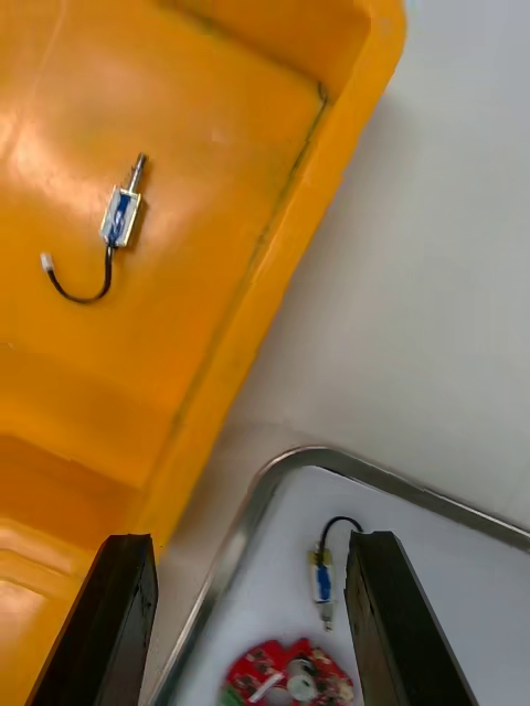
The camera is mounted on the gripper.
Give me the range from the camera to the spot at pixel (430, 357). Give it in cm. 27.2
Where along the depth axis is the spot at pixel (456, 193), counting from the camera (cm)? 26.1
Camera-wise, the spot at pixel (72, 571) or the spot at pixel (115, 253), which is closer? spot at pixel (72, 571)
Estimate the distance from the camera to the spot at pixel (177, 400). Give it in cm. 26.7
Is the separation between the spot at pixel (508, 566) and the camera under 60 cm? yes
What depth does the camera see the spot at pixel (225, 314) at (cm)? 26.1
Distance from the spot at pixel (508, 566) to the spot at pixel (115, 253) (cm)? 32.3
